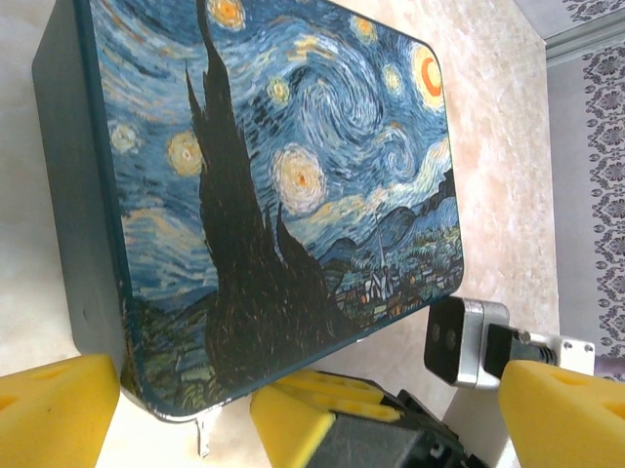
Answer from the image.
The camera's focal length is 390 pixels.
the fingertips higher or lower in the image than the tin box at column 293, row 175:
lower
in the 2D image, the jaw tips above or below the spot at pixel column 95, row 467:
above
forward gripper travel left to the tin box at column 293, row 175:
0.053 m
